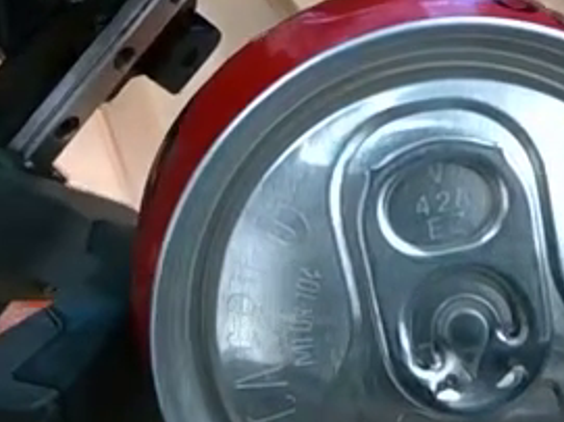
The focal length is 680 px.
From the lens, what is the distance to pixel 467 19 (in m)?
0.052

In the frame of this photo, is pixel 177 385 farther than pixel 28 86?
No

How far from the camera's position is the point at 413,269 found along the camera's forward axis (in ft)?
0.183

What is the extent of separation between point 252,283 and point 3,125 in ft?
0.373

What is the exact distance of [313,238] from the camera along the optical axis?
0.181ft

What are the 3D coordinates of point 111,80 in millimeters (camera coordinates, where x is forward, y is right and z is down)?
(158, -39, -30)

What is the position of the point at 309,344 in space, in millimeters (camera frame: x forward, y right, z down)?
(56, 2, 11)

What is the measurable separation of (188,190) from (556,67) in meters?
0.031

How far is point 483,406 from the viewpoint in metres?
0.058

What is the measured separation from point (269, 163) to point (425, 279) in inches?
0.64

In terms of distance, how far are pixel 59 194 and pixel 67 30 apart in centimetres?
3.6

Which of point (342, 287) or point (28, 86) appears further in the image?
point (28, 86)

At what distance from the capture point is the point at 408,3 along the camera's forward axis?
0.055 meters

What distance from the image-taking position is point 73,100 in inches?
6.07

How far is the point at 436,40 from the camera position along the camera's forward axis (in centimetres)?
5.2

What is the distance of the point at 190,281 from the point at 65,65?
11.2 cm

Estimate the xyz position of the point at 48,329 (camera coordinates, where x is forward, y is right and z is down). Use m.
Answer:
(0.074, -0.024, 0.012)

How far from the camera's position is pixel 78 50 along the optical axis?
15.2cm

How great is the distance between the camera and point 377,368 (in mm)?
57

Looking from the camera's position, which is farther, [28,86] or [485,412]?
[28,86]
